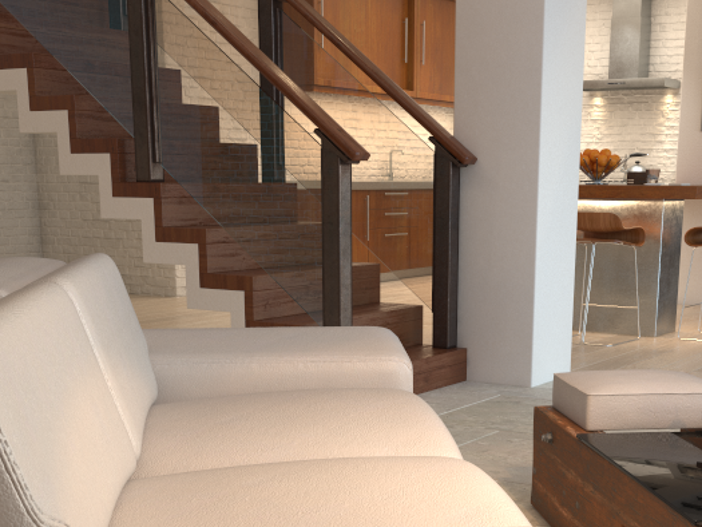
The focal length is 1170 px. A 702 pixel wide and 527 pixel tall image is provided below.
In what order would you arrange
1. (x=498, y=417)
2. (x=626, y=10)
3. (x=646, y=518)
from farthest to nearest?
(x=626, y=10) > (x=498, y=417) > (x=646, y=518)

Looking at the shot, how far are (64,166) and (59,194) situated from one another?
4.89 metres

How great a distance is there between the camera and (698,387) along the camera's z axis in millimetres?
3082

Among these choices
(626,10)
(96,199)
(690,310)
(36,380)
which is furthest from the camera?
(626,10)

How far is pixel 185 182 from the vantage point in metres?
5.32

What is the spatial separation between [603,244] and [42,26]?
11.7 feet

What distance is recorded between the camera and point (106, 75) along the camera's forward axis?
5532mm

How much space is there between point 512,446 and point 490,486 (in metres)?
2.30

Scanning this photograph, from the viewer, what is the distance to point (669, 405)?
3044 millimetres

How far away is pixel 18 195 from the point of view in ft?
34.1

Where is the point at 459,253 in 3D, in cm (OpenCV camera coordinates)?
(52, -4, 564)

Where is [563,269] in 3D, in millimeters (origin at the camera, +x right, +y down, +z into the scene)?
(1023, 30, 5675)

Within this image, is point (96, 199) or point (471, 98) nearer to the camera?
point (471, 98)

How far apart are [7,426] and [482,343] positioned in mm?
4308

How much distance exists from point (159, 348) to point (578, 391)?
113cm

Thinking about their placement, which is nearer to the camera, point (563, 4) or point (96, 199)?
point (563, 4)

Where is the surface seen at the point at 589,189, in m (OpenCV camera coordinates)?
(1.41, -0.43, 7.06)

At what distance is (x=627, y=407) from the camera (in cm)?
303

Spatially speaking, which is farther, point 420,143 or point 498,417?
point 420,143

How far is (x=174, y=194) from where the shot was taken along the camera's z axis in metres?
5.40

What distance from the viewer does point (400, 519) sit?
176 centimetres

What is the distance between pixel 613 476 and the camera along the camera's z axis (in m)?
2.66

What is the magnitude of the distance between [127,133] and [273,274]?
1260 millimetres
